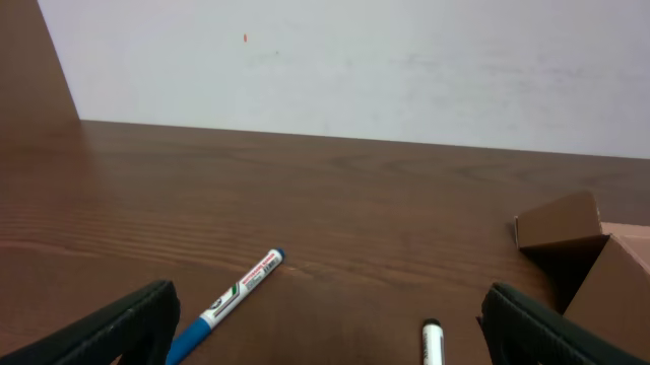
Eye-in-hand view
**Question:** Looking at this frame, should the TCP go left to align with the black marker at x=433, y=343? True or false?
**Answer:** false

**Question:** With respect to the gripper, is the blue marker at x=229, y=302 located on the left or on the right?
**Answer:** left

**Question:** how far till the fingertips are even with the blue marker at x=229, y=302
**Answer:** approx. 136 millimetres

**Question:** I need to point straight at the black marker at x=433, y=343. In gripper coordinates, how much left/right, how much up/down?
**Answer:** 80 millimetres to the right; 147 millimetres down

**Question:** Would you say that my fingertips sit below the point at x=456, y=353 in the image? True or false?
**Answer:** false

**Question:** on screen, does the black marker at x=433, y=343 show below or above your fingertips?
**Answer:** below

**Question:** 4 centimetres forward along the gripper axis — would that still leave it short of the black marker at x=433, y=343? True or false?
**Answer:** true

